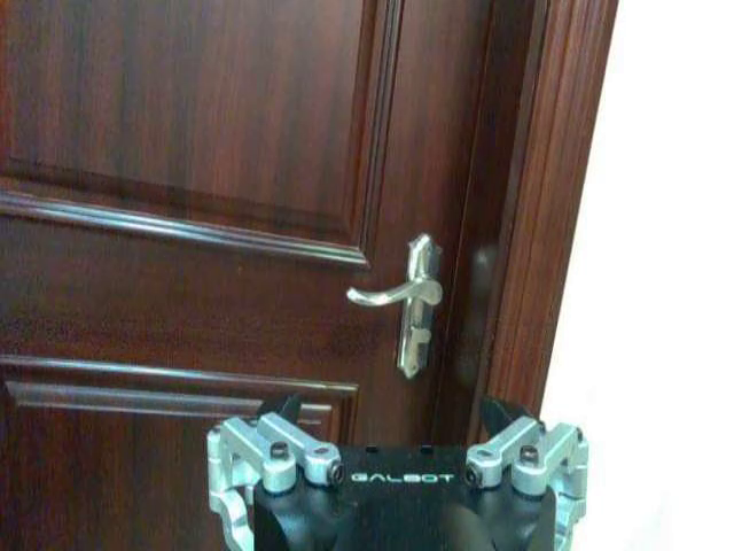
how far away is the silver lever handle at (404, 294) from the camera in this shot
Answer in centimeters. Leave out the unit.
44.0
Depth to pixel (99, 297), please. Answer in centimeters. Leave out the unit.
42.3
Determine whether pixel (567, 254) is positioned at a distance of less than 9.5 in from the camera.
No.
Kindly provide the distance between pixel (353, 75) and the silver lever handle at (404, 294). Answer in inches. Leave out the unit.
7.9
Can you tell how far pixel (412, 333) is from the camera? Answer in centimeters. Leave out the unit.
47.7
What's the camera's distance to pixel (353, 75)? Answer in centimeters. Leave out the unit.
43.6
